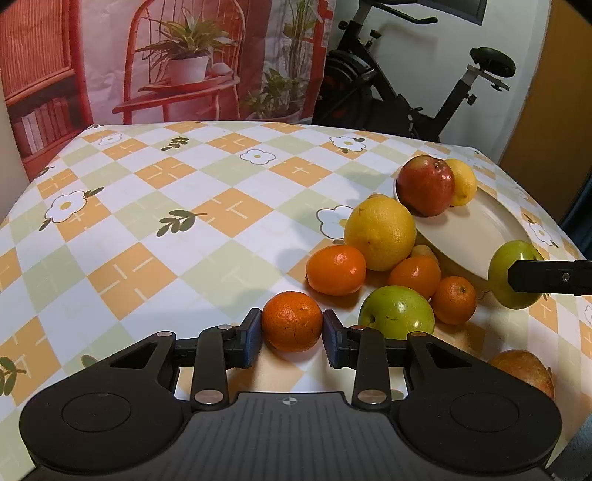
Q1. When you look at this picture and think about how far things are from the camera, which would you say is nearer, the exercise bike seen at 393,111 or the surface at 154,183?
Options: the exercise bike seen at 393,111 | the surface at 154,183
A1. the surface at 154,183

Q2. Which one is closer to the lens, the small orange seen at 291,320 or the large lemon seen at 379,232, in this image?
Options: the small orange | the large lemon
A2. the small orange

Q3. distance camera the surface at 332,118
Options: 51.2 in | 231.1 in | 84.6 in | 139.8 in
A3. 51.2 in

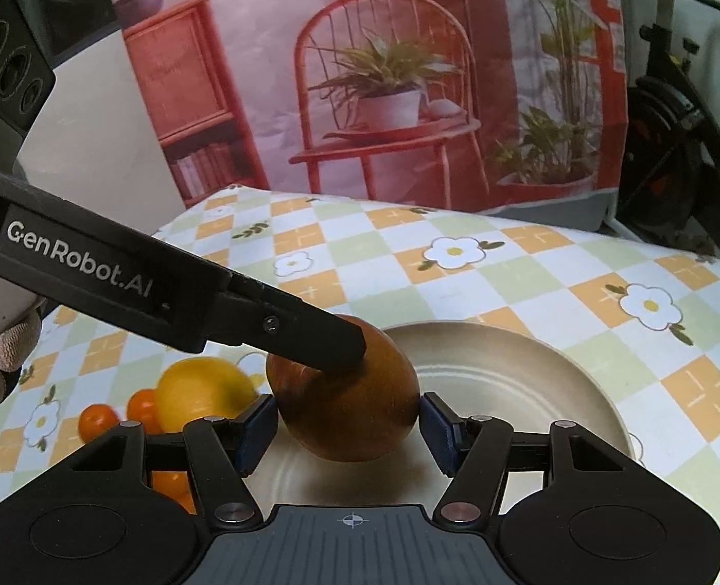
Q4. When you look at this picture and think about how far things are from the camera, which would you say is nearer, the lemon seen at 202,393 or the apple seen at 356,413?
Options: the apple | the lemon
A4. the apple

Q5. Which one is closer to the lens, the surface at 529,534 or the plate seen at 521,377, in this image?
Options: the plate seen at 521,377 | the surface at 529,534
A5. the surface at 529,534

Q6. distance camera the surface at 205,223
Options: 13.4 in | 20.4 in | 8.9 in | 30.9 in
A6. 20.4 in

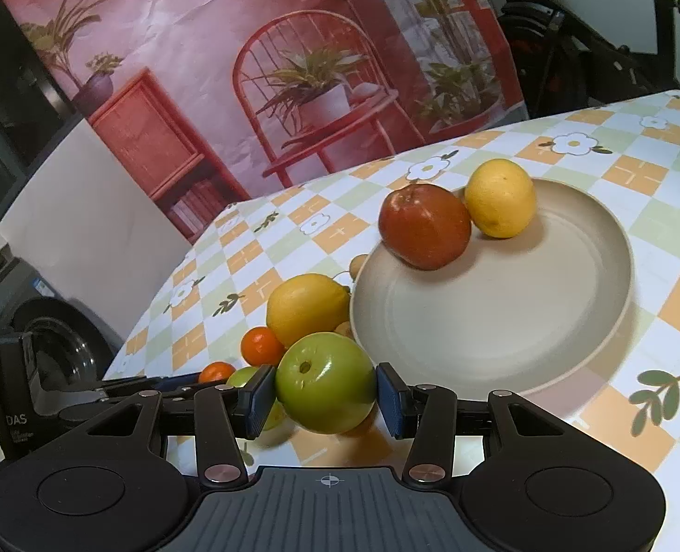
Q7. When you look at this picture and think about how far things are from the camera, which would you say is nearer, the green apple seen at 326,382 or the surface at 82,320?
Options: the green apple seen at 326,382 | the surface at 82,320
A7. the green apple seen at 326,382

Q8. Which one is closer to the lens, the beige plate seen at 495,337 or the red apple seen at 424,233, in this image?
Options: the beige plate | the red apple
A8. the beige plate

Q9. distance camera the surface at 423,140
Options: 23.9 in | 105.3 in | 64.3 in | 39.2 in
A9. 39.2 in

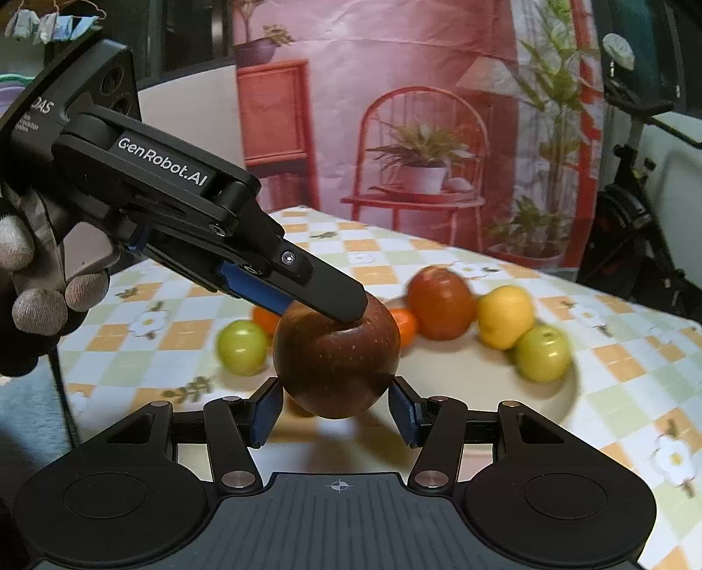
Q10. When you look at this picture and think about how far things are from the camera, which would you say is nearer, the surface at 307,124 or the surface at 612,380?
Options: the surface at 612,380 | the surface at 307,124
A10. the surface at 612,380

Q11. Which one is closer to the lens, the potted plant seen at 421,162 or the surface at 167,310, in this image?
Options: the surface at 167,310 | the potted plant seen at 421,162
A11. the surface at 167,310

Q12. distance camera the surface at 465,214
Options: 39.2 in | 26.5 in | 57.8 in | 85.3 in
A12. 39.2 in

